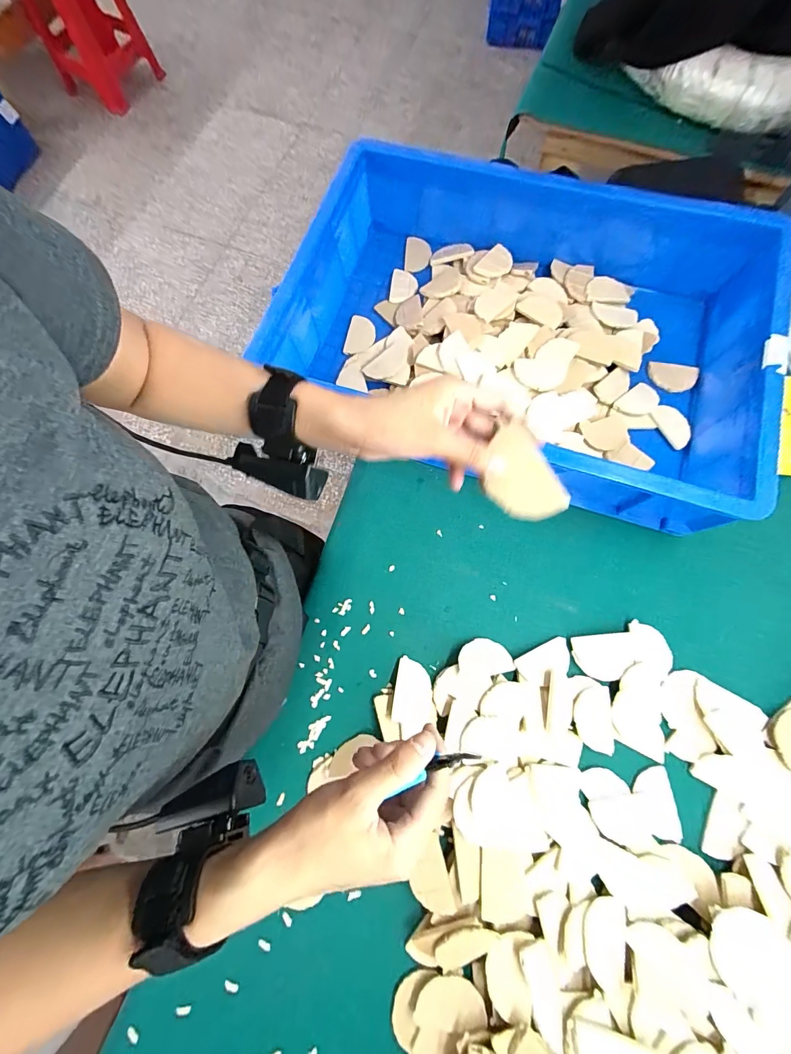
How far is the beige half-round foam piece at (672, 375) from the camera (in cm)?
56.8
